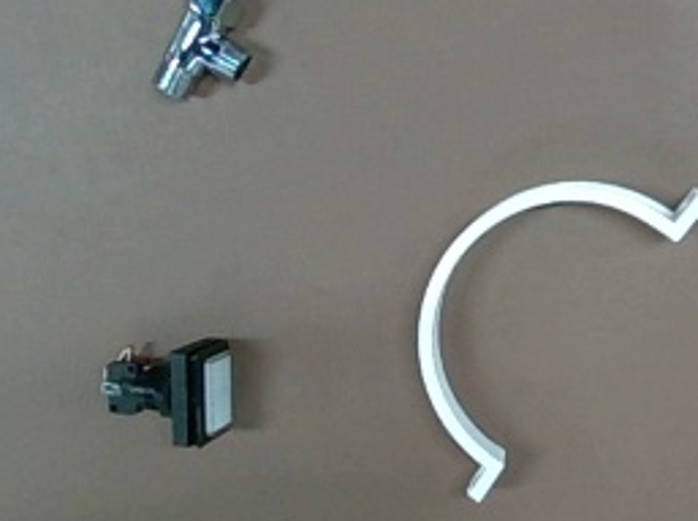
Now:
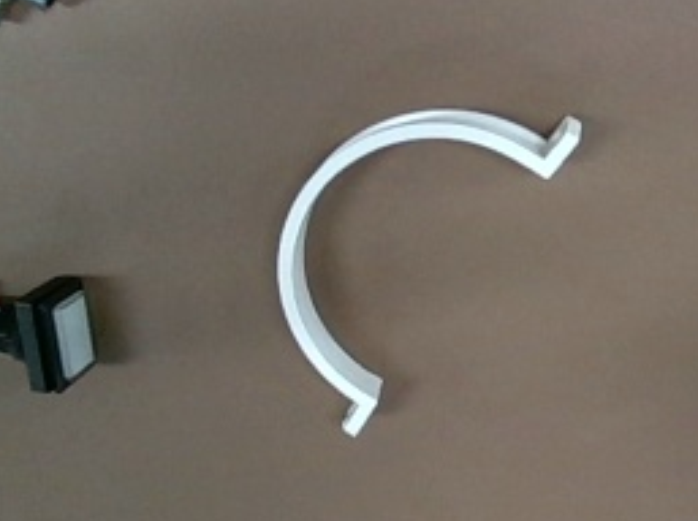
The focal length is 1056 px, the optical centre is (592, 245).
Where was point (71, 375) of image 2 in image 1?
[212, 432]
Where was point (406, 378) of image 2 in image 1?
[529, 449]
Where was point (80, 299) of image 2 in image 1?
[226, 359]
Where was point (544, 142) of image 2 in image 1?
[672, 212]
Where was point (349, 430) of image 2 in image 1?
[472, 498]
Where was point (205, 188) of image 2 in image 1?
[355, 253]
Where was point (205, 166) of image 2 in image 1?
[357, 232]
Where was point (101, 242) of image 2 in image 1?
[254, 304]
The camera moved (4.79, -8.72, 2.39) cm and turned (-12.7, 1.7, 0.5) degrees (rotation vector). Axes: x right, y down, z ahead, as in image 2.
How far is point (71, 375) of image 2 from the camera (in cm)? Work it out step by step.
Same point in image 1: (212, 432)
Lens distortion: small
Without the rotation = (212, 432) rotated by (12.7, -1.7, -0.5) degrees = (183, 200)
Shift in y = 200 - 375 = -175 px
Pixels from centre = 200 - 245 = -45 px
Depth = (focal length * move down - pixels from centre * move ahead) / shift = (1056 * (-8.72) - (-45) * 2.39) / (-175) = (-9208.32 - (-107.55)) / (-175) = -9100.77 / (-175) = 52.0 cm
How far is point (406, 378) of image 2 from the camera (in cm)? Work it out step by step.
Same point in image 1: (529, 449)
Lens distortion: small
Without the rotation = (529, 449) rotated by (12.7, -1.7, -0.5) degrees = (500, 213)
Shift in y = 213 - 378 = -165 px
Pixels from centre = 213 - 245 = -32 px
Depth = (focal length * move down - pixels from centre * move ahead) / shift = (1056 * (-8.72) - (-32) * 2.39) / (-165) = (-9208.32 - (-76.48)) / (-165) = -9131.84 / (-165) = 55.3 cm
